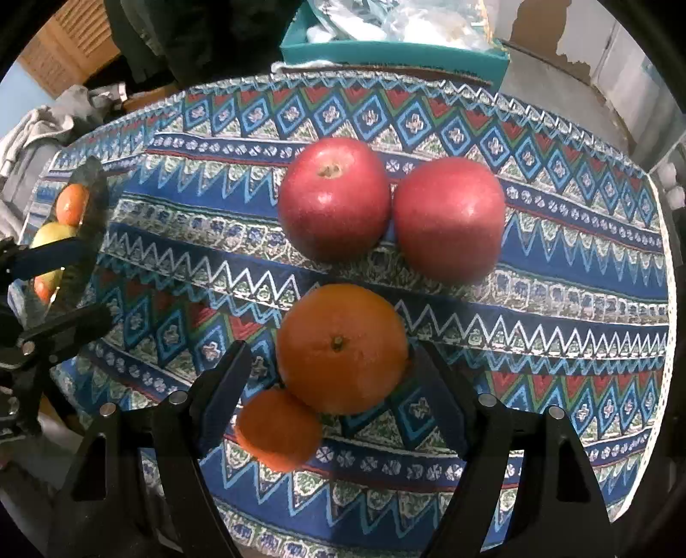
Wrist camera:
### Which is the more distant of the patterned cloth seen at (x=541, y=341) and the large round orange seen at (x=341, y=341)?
patterned cloth

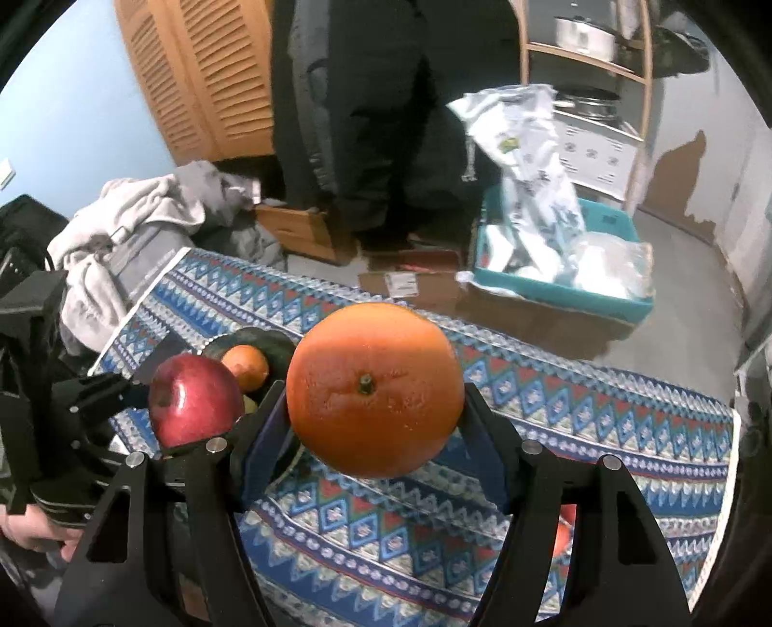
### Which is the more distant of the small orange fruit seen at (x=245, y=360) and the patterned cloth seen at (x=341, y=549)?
small orange fruit

